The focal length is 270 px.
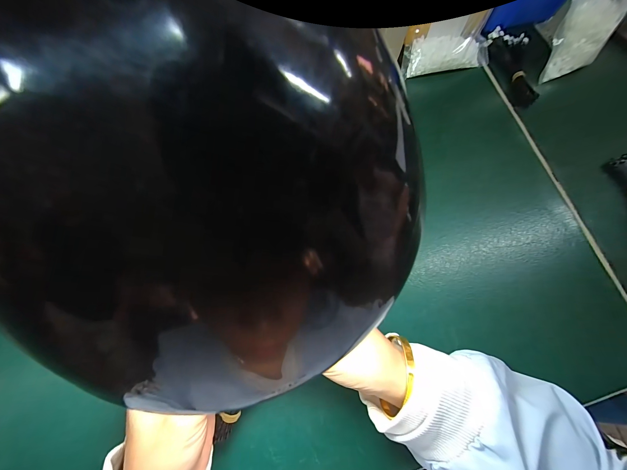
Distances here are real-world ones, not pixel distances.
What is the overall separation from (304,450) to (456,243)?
0.845 feet

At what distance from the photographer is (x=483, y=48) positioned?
378mm

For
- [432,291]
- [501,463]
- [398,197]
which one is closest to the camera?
[501,463]

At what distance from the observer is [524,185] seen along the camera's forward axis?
32.2cm

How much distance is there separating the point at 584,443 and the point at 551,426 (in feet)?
0.094

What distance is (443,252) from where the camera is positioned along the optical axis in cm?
29.5

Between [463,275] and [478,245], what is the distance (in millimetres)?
42

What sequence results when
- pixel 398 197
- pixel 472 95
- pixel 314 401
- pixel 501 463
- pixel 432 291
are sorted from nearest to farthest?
pixel 501 463, pixel 314 401, pixel 432 291, pixel 398 197, pixel 472 95

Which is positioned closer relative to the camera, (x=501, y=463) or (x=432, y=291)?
(x=501, y=463)

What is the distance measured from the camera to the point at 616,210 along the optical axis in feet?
1.021

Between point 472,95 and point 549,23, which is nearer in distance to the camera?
point 472,95

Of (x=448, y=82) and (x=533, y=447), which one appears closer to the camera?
(x=533, y=447)

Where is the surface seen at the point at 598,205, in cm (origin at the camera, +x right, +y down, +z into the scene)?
(34.0, -3.5, 31.7)

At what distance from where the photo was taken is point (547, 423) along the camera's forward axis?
18.9cm

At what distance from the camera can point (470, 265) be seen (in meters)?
0.291

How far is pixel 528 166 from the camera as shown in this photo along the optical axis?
13.00 inches

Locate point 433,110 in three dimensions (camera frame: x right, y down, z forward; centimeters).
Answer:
(16.5, -17.0, 36.4)

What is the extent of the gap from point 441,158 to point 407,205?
7.8 centimetres

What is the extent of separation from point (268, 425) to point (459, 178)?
0.335 metres

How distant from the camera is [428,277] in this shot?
0.284 m

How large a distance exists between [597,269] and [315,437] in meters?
0.360

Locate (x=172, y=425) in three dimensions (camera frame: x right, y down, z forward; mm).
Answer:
(-81, 110, 153)

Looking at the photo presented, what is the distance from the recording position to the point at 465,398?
0.596 feet
